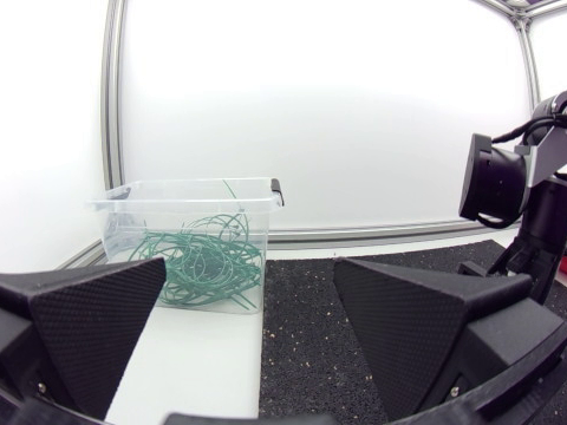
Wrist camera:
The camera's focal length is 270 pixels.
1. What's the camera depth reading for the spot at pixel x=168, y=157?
58.4 centimetres.
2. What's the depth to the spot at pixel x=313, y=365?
26.1 centimetres.
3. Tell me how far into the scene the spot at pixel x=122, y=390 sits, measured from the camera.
20.2 centimetres.
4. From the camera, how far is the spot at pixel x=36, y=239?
30.9 centimetres.
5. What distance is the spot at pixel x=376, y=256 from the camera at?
53.1 centimetres.
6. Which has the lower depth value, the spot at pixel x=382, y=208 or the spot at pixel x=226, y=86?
The spot at pixel x=226, y=86.
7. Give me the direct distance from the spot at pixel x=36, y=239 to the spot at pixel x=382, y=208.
75.1 centimetres.
